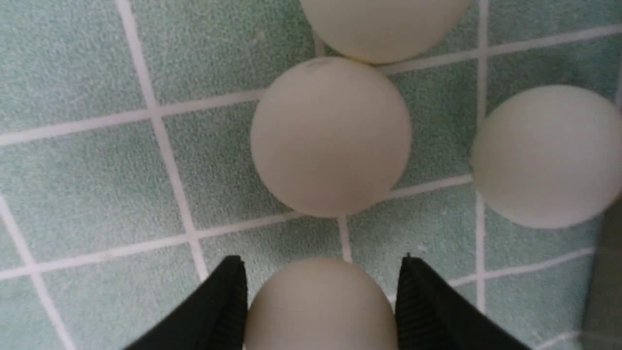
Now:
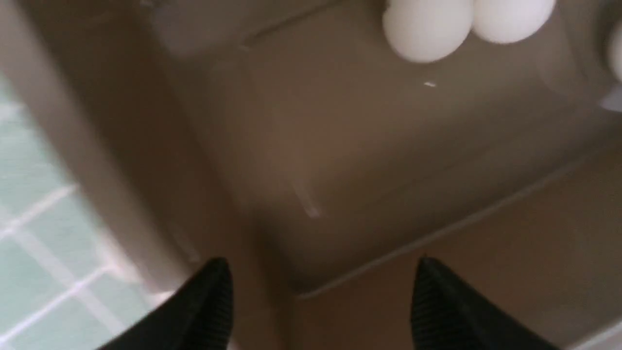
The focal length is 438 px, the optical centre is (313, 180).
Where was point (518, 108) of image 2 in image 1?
out of view
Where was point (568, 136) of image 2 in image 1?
out of view
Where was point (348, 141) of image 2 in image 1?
out of view
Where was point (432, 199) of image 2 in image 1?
out of view
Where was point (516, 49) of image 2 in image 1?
out of view
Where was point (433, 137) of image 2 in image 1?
out of view
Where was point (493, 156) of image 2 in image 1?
out of view
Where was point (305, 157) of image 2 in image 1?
out of view
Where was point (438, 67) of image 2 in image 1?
out of view
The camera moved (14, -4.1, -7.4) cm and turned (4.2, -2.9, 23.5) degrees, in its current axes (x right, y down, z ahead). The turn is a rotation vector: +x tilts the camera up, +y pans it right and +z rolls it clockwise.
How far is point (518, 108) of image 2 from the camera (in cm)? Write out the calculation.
Same point in image 1: out of view, so can't triangulate
Depth ~ 24.7 cm
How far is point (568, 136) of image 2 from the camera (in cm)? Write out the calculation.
Same point in image 1: out of view, so can't triangulate
Depth ~ 25.8 cm
